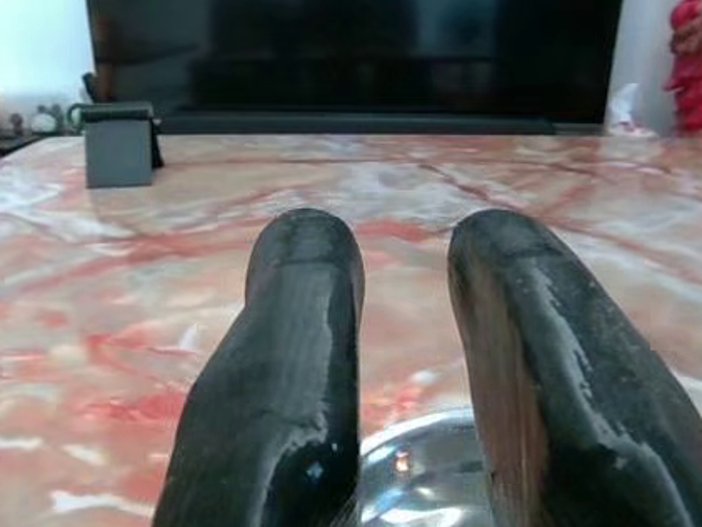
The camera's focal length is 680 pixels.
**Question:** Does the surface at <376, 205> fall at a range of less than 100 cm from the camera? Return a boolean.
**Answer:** True

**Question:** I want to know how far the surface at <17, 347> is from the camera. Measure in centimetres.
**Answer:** ~37 cm

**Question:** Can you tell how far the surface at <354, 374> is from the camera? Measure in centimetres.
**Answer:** ~7 cm

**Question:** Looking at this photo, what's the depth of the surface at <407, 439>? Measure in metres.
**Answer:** ~0.22 m

